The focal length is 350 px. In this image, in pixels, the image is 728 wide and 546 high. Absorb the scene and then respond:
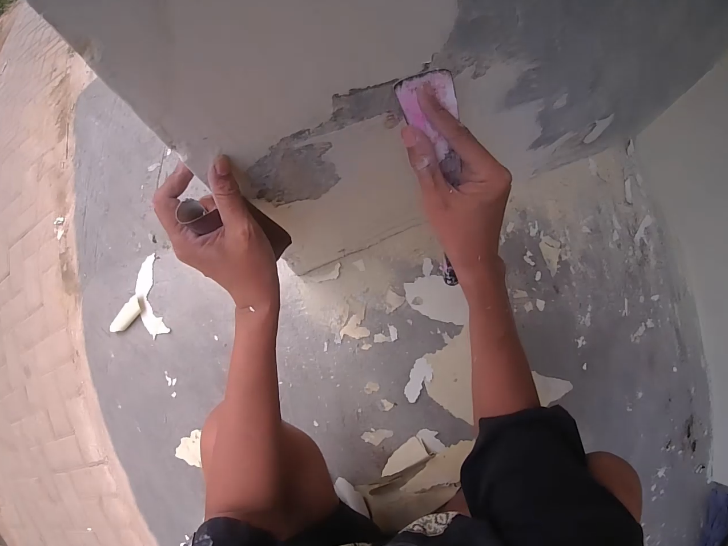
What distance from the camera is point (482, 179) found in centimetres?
23.0

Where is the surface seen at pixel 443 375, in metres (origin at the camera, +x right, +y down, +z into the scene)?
(0.147, 0.184, 0.607)

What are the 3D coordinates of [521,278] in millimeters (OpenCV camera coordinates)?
(303, 8, 624)

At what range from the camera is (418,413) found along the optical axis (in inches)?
23.62

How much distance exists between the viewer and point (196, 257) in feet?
0.76

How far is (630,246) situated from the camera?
24.29 inches

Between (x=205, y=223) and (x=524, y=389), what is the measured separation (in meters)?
0.33

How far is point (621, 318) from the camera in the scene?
59.2 centimetres

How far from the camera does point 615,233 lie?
62.3 centimetres

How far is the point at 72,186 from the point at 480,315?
1208 millimetres

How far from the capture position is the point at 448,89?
0.23 m

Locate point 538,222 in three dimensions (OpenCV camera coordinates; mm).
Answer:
(351, -105, 638)

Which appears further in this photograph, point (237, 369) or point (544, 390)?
point (544, 390)

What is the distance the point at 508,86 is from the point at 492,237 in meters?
0.15

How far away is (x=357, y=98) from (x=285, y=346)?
1.657ft

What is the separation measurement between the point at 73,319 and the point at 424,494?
3.256 ft

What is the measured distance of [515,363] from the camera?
30.8cm

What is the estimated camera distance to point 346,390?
615 mm

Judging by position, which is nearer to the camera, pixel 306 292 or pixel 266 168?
pixel 266 168

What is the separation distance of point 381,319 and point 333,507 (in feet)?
1.13
